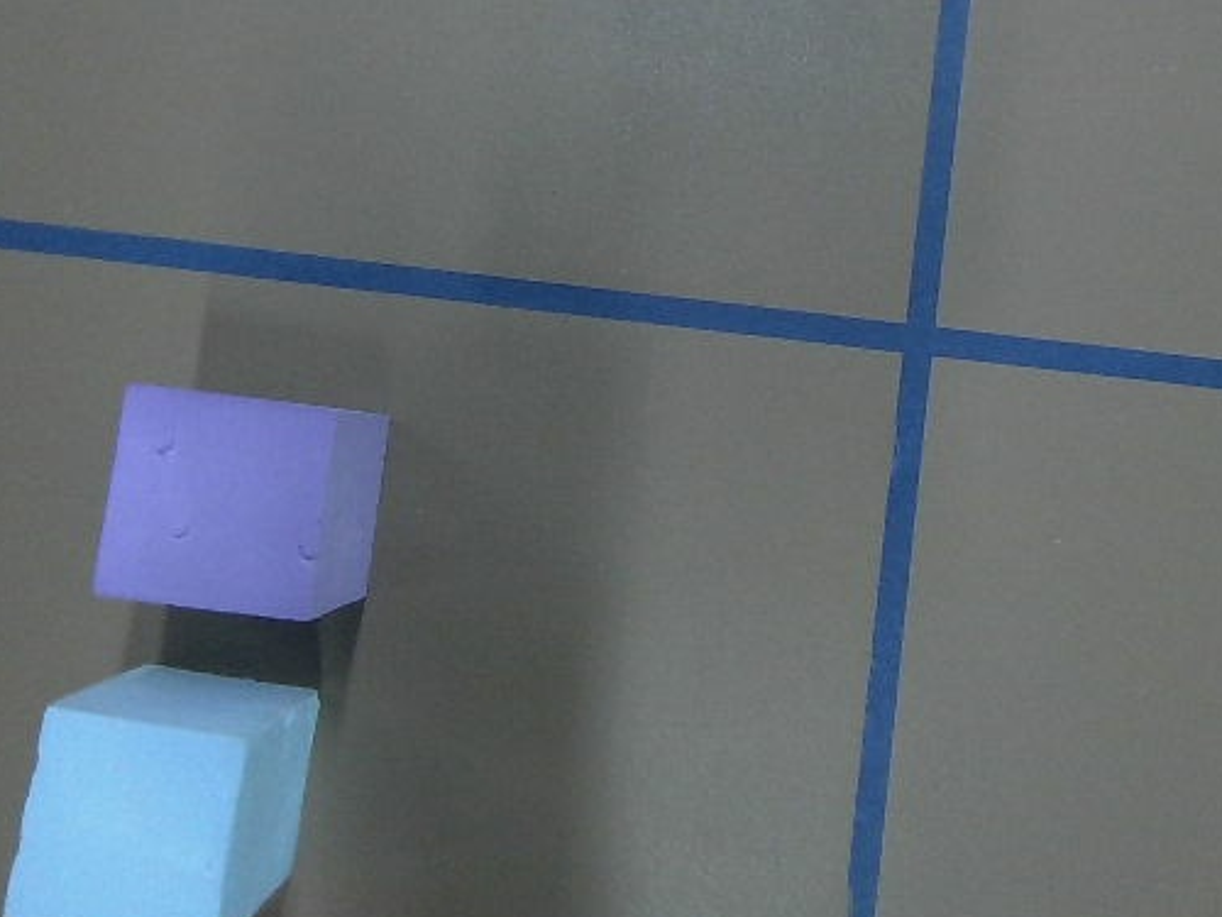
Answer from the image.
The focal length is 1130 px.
(1) The purple block width?
Solution: About 7.8 cm
